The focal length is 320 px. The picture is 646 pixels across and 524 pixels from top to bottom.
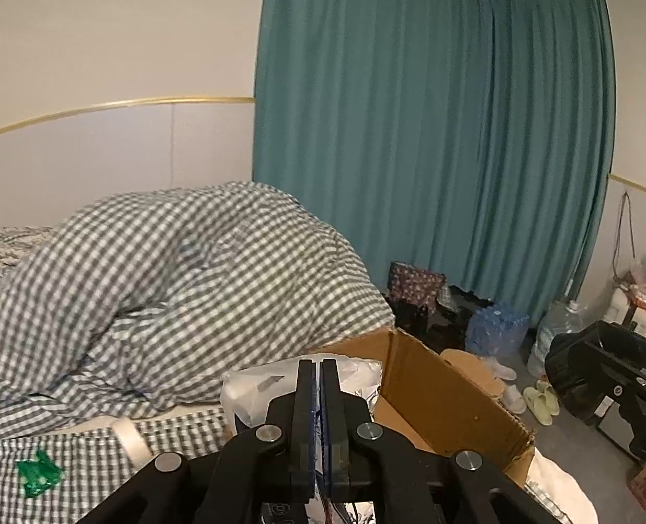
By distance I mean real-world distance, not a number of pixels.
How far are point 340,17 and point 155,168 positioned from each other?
1.096 metres

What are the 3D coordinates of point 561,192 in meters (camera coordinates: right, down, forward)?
(1.465, -0.459, 1.558)

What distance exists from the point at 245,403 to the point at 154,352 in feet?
1.169

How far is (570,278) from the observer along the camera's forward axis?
1.512m

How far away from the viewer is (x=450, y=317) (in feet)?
6.314

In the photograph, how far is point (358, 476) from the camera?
6.6 centimetres

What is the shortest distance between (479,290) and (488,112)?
1.291 meters

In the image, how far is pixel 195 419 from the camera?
0.448m

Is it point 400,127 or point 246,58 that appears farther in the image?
point 400,127

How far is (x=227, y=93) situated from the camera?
1.115 m

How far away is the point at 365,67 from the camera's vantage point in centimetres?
138.9

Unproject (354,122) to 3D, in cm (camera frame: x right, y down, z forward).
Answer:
(15.6, -69.0, 148.4)

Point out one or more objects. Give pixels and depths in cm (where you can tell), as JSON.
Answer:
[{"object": "white roll", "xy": [132, 440], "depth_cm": 32.5}, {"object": "open cardboard box", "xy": [450, 399], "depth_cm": 38.3}, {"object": "teal curtain", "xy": [431, 139], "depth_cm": 175.1}, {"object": "white printed plastic bag", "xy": [252, 395], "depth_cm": 13.3}, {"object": "green packet", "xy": [37, 476]}, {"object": "heaped checked duvet", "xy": [179, 285], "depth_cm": 47.3}]

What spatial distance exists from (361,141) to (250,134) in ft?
1.930

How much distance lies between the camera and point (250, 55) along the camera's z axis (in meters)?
1.092

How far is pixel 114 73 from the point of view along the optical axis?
2.820ft

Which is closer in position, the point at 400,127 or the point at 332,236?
the point at 332,236

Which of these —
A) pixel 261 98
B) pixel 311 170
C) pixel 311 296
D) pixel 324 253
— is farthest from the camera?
pixel 311 170
